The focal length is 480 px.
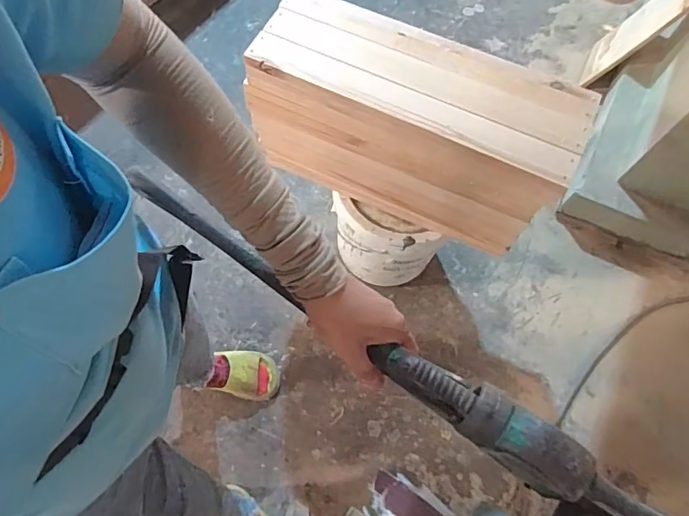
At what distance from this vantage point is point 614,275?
1416 mm

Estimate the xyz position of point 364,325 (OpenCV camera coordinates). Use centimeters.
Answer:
(1.3, 5.1, 37.3)

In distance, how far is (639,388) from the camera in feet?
4.339

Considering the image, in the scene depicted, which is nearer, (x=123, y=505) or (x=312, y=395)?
(x=123, y=505)

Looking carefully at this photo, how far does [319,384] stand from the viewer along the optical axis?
4.140ft

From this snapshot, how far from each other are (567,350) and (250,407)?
834mm

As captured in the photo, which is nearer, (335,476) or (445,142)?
(445,142)

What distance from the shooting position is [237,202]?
0.341m

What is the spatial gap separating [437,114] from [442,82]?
0.065 m

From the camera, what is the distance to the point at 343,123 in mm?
809

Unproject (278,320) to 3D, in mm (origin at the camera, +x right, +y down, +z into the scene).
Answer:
(-185, 172, 1318)

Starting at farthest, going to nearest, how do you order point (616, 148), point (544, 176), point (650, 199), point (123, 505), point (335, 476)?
point (616, 148) > point (650, 199) > point (335, 476) > point (544, 176) > point (123, 505)

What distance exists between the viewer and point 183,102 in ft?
0.982

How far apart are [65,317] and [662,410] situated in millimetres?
1467

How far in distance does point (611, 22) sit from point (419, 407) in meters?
1.532

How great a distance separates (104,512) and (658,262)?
57.78 inches

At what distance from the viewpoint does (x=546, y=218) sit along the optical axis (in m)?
1.459

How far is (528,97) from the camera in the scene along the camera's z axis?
77.6cm

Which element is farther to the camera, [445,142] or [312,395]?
[312,395]

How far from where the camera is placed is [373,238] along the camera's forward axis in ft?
3.393

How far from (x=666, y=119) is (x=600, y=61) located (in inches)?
16.14

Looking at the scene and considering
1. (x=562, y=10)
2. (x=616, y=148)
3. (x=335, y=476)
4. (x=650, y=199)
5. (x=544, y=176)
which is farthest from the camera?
(x=562, y=10)

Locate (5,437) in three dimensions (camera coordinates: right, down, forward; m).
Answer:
(-0.159, 0.084, 0.213)
